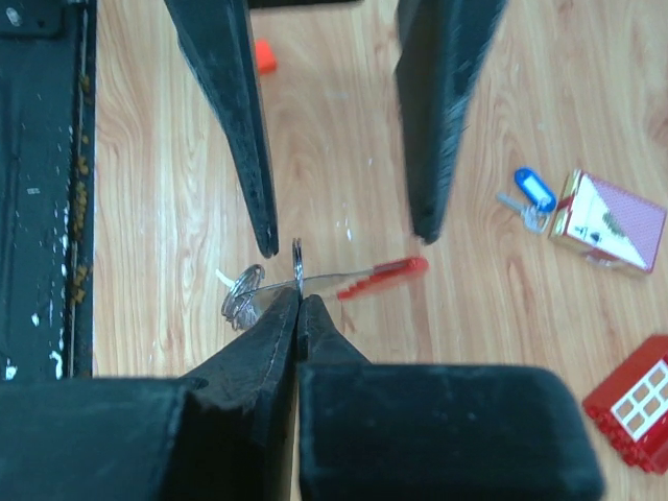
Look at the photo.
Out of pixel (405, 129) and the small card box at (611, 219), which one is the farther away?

The small card box at (611, 219)

